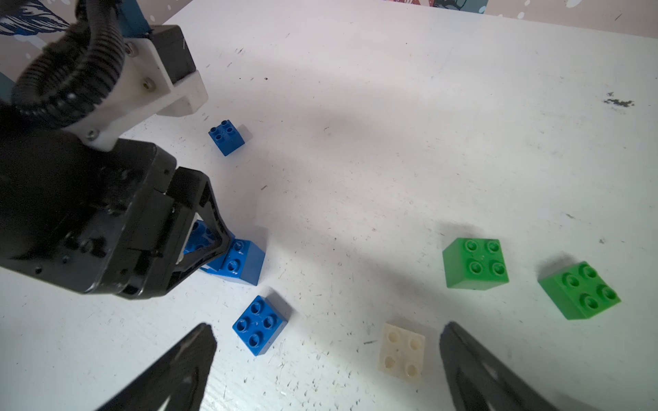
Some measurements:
Question: Along the approach vector, what's the offset from the TCP to the white plate at <157, 81>?
(A) 2.9 cm
(B) 9.4 cm
(C) 16.9 cm
(D) 5.2 cm
Answer: (B)

Question: Figure out if the end effector must move up or down in its own image frame to point at the white plate at <157, 81>.
(A) up
(B) down
Answer: (A)

Question: What is the depth value of the fat ribbed black hose at <54, 93>?
(A) 8.0 cm
(B) 12.0 cm
Answer: (A)

Question: Shift the hand to face the fat ribbed black hose at <54, 93>: how much over and up or down?
(A) 9.6 cm right, then 8.4 cm down
(B) 9.6 cm left, then 8.4 cm down
(C) 9.6 cm right, then 8.4 cm up
(D) 9.6 cm left, then 8.4 cm up
Answer: (D)

Question: State whether the white plate at <157, 81> appears left or right of the gripper.
(A) right
(B) left
Answer: (B)

